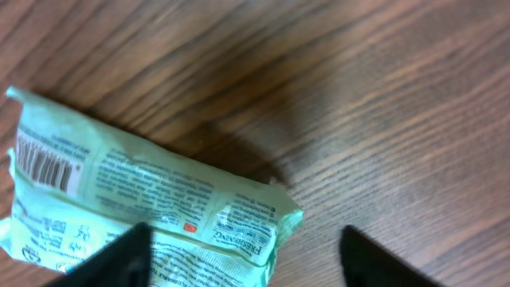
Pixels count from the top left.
Prompt: Hit the green packet at (x=100, y=182) sideways toward the farthest side edge of the frame. Which way is that, left or right?
Response: Right.

Prompt: On which side should I place a label so it stays clear of the barcode, right or left?
Response: Right.

